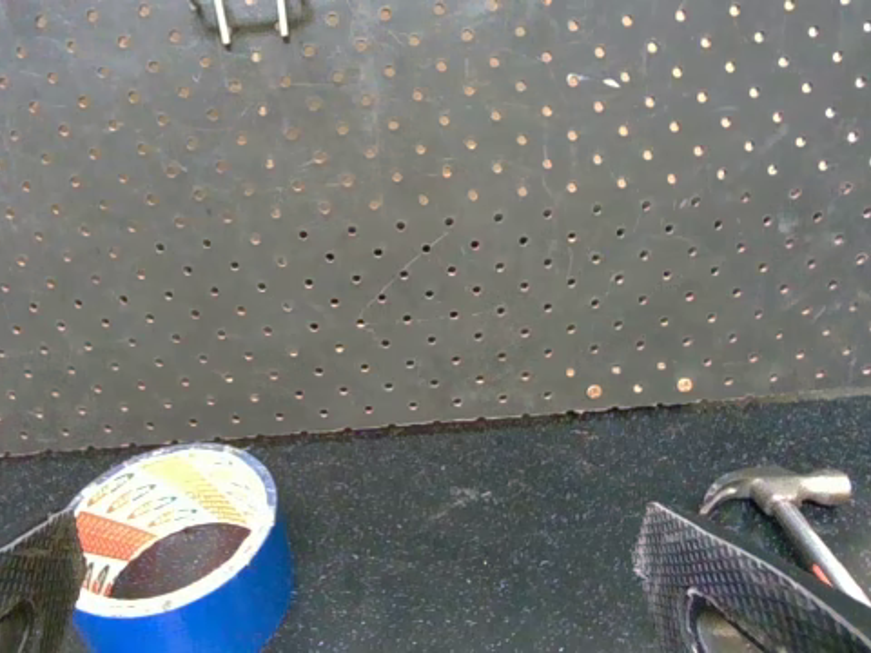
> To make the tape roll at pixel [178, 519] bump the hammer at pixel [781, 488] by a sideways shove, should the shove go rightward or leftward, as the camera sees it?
Rightward
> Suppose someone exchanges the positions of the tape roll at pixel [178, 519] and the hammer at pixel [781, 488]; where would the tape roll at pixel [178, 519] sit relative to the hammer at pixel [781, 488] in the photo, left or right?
Right
